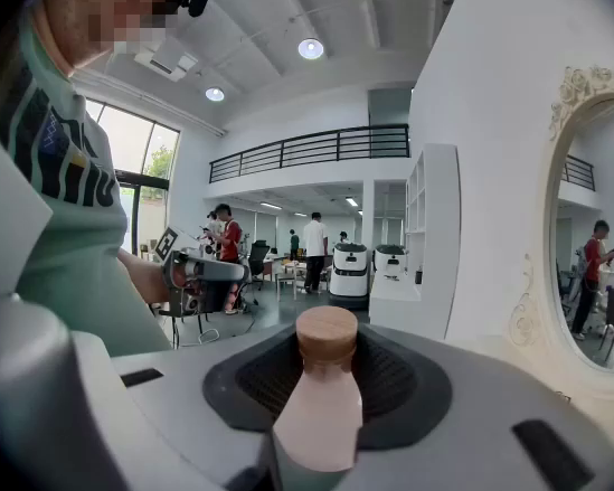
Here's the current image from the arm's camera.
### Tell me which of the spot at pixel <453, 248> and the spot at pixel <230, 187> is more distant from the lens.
the spot at pixel <230, 187>

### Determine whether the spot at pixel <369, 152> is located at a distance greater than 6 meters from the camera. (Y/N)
N

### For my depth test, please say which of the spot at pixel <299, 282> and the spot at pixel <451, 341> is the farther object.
The spot at pixel <299, 282> lies farther out.

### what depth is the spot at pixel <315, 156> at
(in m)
3.75 meters from the camera.

